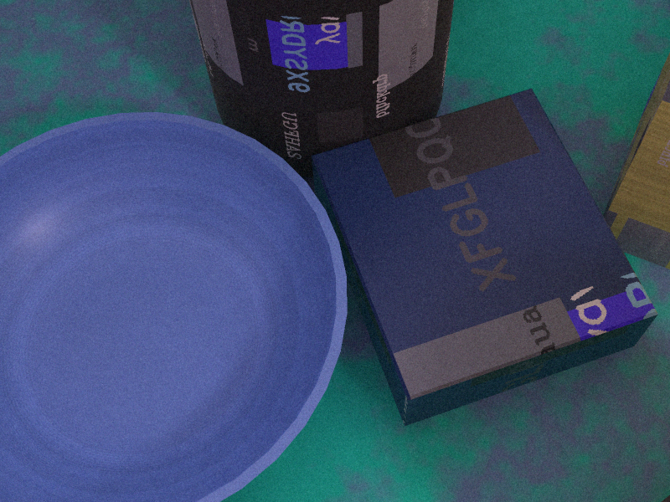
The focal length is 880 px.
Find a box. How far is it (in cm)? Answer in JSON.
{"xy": [477, 255], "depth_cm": 25.5}
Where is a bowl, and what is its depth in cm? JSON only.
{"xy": [158, 310], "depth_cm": 27.5}
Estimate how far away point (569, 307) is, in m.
0.246
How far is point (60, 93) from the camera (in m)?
0.321
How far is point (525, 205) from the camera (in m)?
0.262
